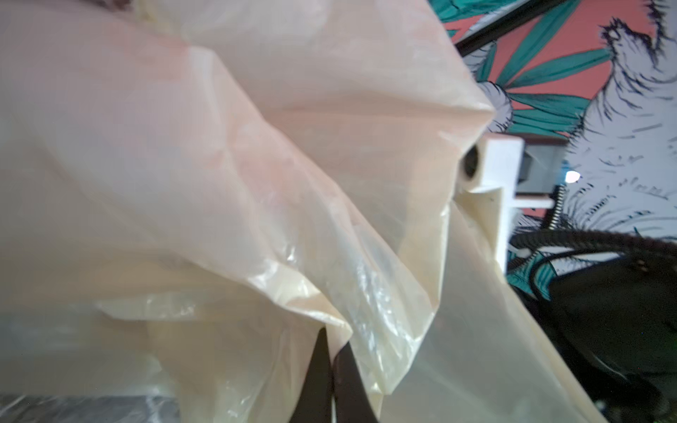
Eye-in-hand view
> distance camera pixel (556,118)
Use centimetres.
50.1
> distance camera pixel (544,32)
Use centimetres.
49.2
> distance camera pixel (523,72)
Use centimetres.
52.4
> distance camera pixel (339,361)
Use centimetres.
7.4
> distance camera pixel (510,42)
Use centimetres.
53.0
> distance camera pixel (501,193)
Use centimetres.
11.1
